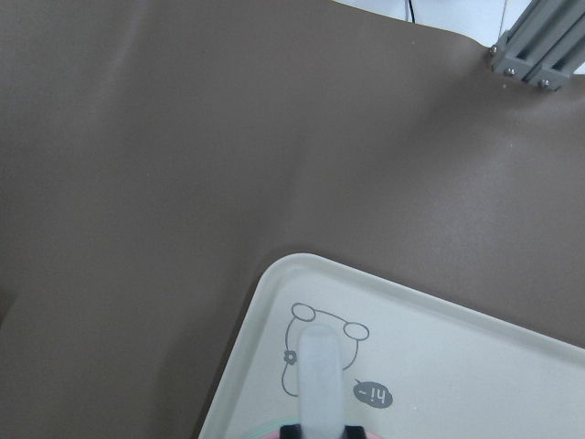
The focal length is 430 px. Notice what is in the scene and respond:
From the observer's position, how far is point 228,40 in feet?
1.283

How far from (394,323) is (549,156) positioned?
0.684ft

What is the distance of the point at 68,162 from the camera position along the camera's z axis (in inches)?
13.49

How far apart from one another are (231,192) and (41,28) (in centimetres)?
23.7

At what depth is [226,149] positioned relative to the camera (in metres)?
0.356

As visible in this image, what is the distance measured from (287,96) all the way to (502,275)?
0.763ft

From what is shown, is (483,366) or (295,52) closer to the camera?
(483,366)

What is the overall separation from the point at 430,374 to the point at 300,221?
14.8cm

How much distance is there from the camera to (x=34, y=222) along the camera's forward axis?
0.325m

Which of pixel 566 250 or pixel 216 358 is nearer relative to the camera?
pixel 216 358

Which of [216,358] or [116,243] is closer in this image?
[216,358]

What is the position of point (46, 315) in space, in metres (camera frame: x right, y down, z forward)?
(-0.177, 0.067, 0.304)

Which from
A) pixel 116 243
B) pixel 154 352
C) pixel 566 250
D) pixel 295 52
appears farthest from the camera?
pixel 295 52

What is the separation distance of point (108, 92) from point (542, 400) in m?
0.420

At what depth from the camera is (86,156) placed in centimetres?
34.5

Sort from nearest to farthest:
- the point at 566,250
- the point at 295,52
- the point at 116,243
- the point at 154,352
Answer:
the point at 154,352
the point at 116,243
the point at 566,250
the point at 295,52

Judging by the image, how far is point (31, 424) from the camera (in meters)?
0.281

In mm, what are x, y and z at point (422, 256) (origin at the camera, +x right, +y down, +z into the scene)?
(103, 27, 336)

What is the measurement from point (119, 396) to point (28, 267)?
11.7cm

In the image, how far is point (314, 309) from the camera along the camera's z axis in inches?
12.44

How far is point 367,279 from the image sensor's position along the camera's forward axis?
0.319 meters

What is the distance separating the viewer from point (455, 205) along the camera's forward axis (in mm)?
352

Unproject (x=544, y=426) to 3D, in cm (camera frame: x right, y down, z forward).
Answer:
(17.9, 14.6, 30.0)
